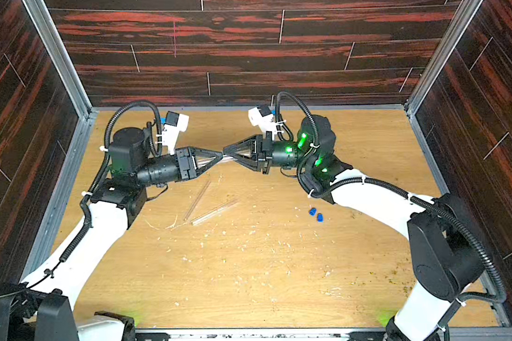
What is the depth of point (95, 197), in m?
0.59
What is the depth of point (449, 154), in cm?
104.6
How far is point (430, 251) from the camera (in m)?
0.47
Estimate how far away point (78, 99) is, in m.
1.19
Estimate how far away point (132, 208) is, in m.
0.60
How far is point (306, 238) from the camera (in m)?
0.91
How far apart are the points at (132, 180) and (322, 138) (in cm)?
36.0
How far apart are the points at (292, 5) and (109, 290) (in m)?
0.88
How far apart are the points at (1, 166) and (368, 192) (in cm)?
81.7
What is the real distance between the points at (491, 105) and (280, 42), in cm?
57.7
